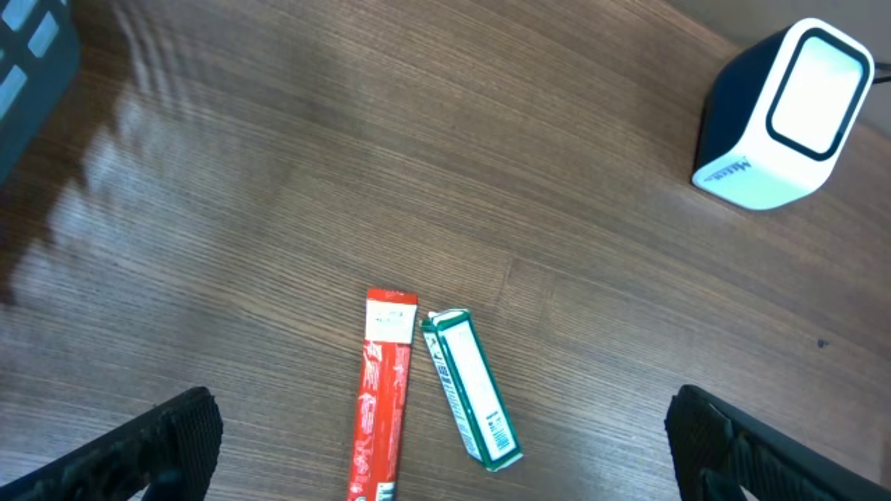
Operator: is the green box at 487,430 left of the gripper?
Robot: no
Operator: Is the red packet hovering to the left of the claw?
Robot: yes
Operator: Suppose the gripper extends 9.7 in forward. Do the fingertips end up short of the point level with the red packet?
Robot: no
Operator: If we drive the gripper forward 10 in, do the fingertips stop short of the point where they'd be even with the green box at 487,430?
Robot: no
Operator: To get the red packet onto the green box at 487,430, is the required image direction down or up?
Robot: down
